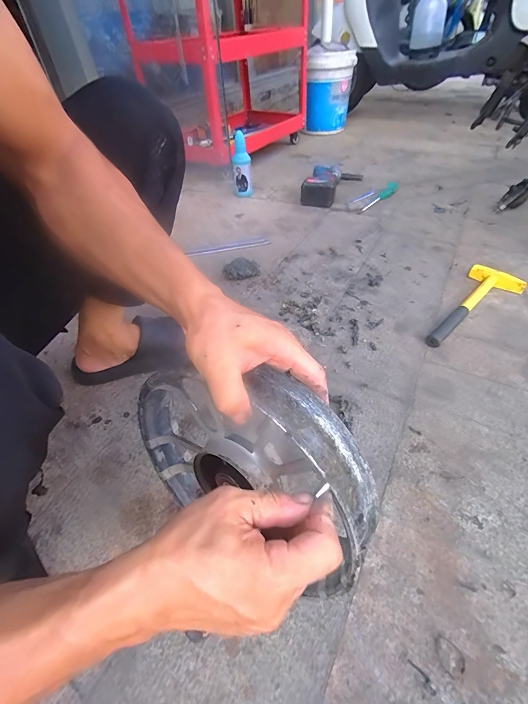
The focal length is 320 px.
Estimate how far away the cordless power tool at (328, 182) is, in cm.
117.5
